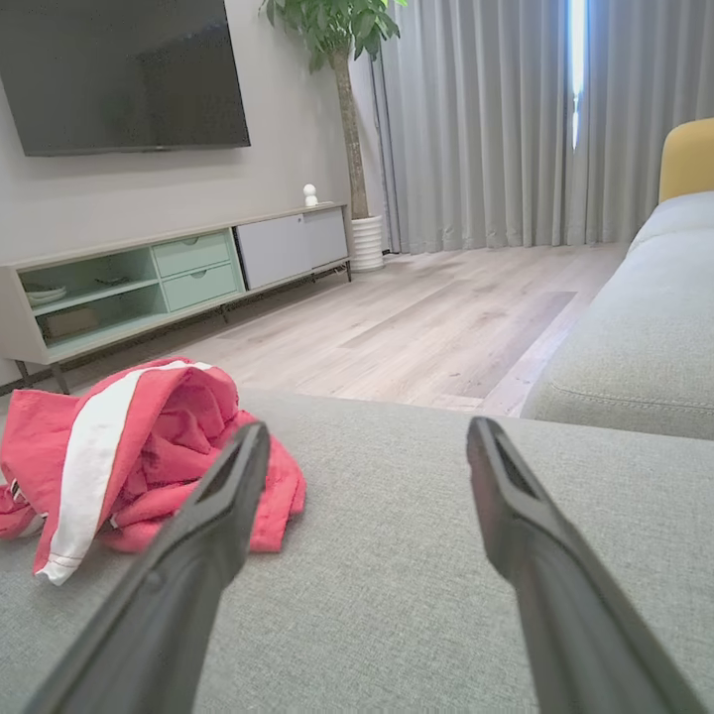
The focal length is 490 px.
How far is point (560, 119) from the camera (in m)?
3.10
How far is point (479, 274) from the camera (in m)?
2.86
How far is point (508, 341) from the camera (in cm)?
171.2
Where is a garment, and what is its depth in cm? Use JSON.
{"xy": [107, 452], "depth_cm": 33.0}
